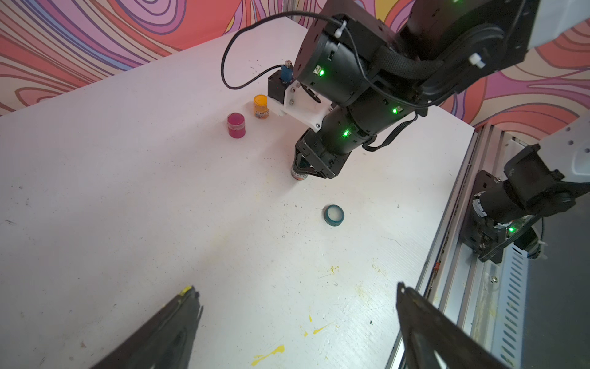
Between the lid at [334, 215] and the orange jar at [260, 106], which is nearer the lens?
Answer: lid
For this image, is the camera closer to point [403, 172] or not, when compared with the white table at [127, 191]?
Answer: Nope
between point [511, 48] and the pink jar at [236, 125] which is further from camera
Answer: pink jar at [236, 125]
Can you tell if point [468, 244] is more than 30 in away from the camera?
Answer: Nope
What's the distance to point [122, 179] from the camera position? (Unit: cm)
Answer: 33.2
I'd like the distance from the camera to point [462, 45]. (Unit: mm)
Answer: 149
